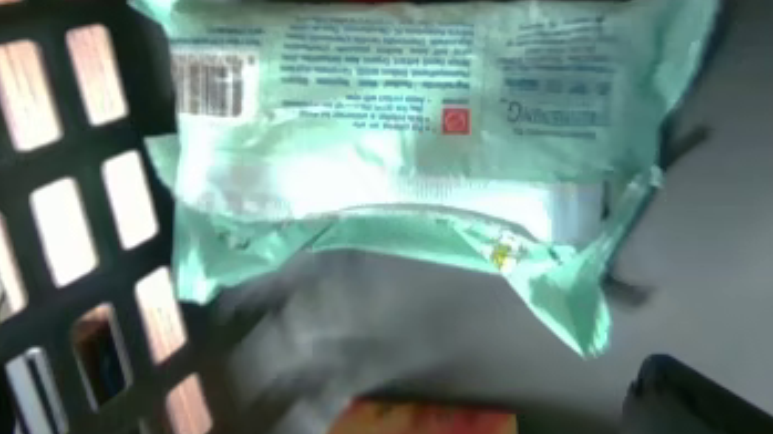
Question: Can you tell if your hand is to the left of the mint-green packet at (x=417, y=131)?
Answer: yep

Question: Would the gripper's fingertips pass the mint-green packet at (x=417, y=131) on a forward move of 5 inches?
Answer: yep

